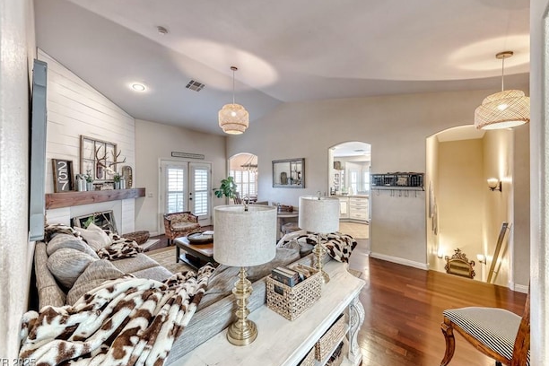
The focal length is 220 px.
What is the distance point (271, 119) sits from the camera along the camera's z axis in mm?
5574

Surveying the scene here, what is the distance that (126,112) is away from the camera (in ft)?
15.4

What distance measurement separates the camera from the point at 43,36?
2604 mm

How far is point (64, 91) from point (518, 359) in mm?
5347

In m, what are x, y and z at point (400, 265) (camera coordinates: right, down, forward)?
(2.09, 1.36, 3.71)

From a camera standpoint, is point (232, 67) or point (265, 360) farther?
point (232, 67)

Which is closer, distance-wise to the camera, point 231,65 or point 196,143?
point 231,65

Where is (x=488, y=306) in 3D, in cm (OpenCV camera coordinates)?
(240, 138, 252)

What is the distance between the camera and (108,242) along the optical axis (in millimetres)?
2843

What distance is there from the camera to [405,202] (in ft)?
12.3

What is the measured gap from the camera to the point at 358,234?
5.78 meters

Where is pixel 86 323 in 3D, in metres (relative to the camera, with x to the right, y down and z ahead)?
(-0.69, 0.51, 0.80)

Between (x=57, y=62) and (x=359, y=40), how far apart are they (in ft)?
13.2

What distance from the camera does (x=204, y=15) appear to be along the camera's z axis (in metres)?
2.07

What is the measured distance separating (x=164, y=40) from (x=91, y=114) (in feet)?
7.18

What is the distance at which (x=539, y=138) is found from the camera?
717 millimetres

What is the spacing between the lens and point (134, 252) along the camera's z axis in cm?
277

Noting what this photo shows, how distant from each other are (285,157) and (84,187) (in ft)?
12.6

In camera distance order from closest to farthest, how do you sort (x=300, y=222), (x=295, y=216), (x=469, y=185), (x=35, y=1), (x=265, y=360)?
(x=265, y=360) < (x=300, y=222) < (x=35, y=1) < (x=295, y=216) < (x=469, y=185)

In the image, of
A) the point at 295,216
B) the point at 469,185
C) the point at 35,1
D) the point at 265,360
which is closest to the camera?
the point at 265,360

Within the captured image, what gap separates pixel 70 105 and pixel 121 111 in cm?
127

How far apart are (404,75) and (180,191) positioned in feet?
17.7

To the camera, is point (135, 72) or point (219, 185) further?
point (219, 185)
